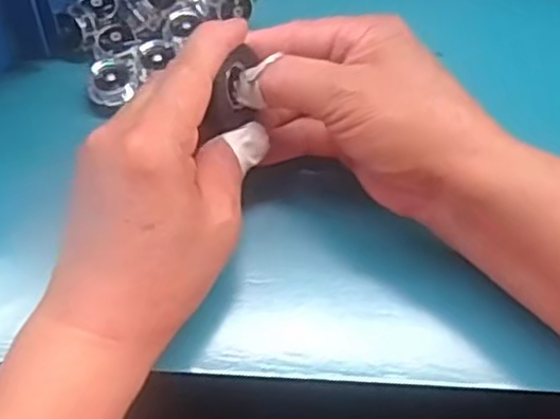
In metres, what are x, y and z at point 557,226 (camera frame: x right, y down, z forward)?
(0.106, 0.007, 0.289)

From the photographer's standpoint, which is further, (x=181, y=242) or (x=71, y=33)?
(x=71, y=33)

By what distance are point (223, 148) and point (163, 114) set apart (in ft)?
0.158

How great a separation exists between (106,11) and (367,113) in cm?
17.3

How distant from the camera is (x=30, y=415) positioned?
266mm

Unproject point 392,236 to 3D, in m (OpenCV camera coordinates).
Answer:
(0.054, 0.013, 0.364)

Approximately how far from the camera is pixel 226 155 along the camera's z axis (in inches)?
12.63

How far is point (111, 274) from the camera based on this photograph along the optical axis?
27.7 cm

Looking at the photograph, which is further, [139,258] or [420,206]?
[420,206]

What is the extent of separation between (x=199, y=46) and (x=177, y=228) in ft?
0.253

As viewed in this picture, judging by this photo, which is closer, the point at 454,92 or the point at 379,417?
the point at 454,92

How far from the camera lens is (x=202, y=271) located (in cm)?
29.4

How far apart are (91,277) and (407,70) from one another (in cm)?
15.1

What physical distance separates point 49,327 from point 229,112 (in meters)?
0.117

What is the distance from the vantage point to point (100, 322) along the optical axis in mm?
276

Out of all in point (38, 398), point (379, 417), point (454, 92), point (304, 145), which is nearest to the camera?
point (38, 398)

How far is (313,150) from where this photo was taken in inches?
14.15

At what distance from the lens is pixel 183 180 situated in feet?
0.921

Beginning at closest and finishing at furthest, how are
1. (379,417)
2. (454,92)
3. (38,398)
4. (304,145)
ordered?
(38,398) → (454,92) → (304,145) → (379,417)

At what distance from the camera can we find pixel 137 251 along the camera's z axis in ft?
0.908

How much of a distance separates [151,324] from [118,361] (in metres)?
0.018

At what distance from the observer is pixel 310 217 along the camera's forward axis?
0.370m

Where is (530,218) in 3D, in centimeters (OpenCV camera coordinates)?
(9.7, 0.3, 29.0)
